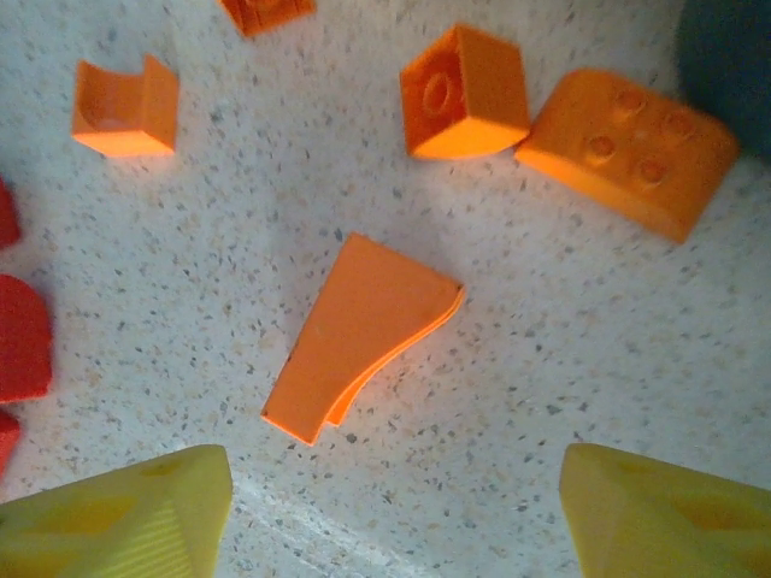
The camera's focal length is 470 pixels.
[request] From this vantage point, how far off is the orange wedge brick located at 624,145? (Unit: inches) Answer in JSON.
[reply] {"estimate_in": 5.6}
[request] How long is the orange wedge brick located at 624,145 physically? (Unit: inches) Answer in JSON.
[reply] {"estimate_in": 2.3}
